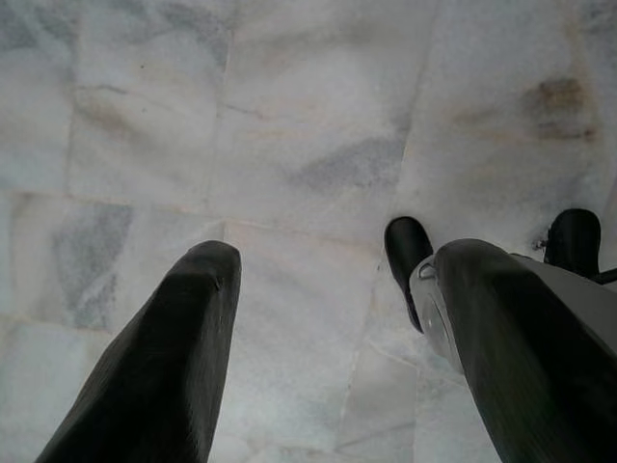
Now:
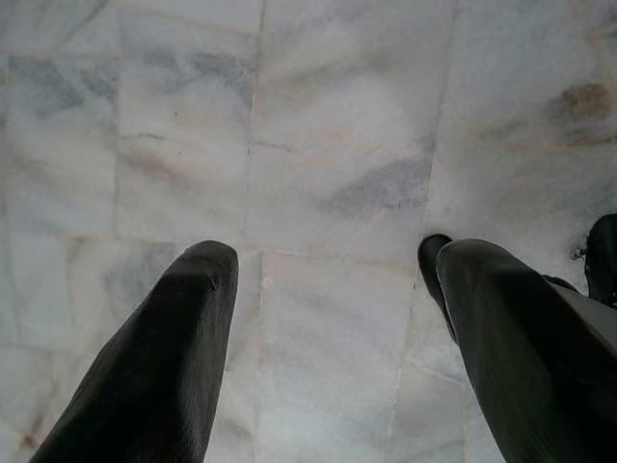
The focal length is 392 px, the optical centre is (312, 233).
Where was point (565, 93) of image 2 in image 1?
[541, 84]
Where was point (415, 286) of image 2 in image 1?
[379, 268]
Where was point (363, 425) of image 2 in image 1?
[316, 405]
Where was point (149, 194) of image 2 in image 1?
[107, 152]
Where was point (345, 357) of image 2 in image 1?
[303, 335]
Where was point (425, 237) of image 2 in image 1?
[393, 219]
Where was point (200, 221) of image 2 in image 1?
[160, 185]
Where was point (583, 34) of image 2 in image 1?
[564, 26]
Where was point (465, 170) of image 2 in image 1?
[438, 153]
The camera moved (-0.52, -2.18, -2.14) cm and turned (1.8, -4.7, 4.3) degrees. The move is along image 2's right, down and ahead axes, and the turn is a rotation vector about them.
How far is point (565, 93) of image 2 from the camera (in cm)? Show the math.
Match in image 1: (541, 84)
Lens distortion: small
Without the rotation = (541, 84) rotated by (-1.8, 4.7, -4.3) degrees = (571, 72)
Parallax in y = 72 - 93 = -21 px
Pixels from centre = 72 - 233 = -161 px
Depth = (focal length * move down - pixels from centre * move ahead) / parallax = (392 * (-2.18) - (-161) * (-2.14)) / (-21) = (-854.56 - 344.54) / (-21) = -1199.1 / (-21) = 57.1 cm
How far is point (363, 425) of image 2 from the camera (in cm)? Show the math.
Match in image 1: (316, 405)
Lens distortion: small
Without the rotation = (316, 405) rotated by (-1.8, 4.7, -4.3) degrees = (362, 419)
Parallax in y = 419 - 425 = -6 px, too small to triangulate
Depth: about 68.4 cm
